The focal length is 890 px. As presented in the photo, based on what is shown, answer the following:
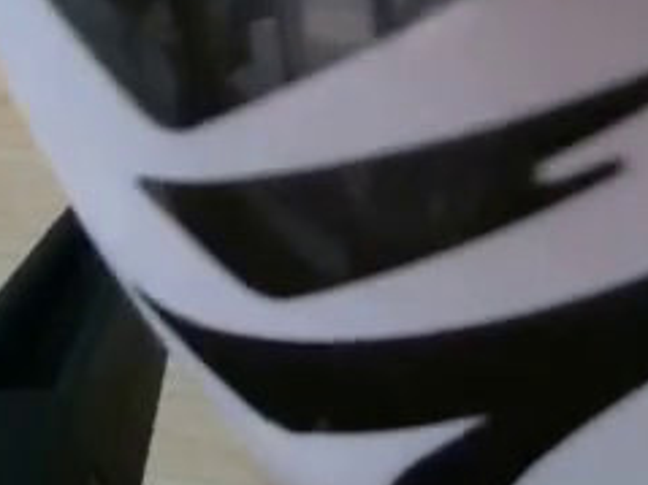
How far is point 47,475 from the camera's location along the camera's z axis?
7.8 centimetres

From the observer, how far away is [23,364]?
0.297ft

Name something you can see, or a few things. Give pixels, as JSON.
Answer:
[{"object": "bottle", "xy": [557, 77]}]

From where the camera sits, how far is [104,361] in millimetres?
91

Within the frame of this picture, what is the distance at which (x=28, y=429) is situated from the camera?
0.266ft
